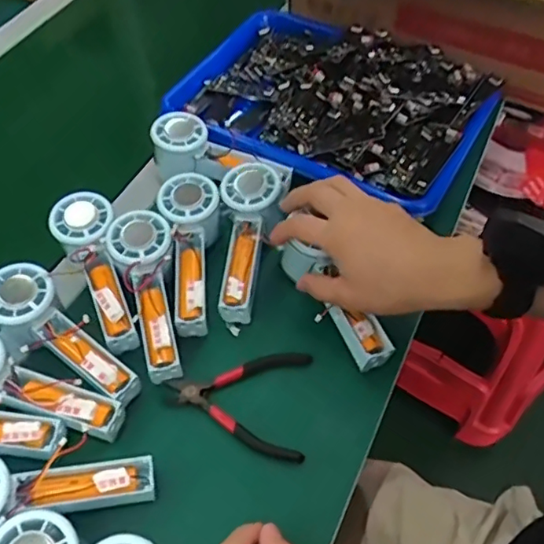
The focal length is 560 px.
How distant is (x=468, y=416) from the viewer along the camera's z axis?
116.1cm

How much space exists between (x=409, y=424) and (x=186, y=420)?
879mm

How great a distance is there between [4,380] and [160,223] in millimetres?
183

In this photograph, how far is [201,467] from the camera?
435mm

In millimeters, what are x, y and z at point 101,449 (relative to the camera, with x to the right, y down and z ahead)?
(-134, 139, 438)

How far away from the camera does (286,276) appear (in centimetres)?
52.8

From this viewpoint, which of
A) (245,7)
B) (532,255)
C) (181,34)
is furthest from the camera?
(181,34)

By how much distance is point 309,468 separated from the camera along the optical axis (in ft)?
1.423

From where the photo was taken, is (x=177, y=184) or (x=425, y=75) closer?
(x=177, y=184)

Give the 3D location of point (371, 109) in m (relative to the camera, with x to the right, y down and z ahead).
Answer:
(0.112, -0.182, 0.637)

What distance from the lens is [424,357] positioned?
1117mm

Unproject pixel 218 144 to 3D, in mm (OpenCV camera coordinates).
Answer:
(-57, -136, 601)

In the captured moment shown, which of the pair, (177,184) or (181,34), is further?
(181,34)

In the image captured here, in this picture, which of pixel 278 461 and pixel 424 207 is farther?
pixel 424 207

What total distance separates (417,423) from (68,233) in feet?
3.105

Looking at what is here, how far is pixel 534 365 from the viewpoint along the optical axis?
3.320ft

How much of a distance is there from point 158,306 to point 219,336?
0.062 meters

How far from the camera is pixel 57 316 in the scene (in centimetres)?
47.8

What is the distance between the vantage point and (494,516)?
0.555 meters

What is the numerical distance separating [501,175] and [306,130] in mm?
341

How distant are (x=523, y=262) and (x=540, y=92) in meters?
0.383

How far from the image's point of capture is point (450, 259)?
40.3cm

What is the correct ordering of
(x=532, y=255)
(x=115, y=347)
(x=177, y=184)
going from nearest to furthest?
(x=532, y=255) → (x=115, y=347) → (x=177, y=184)
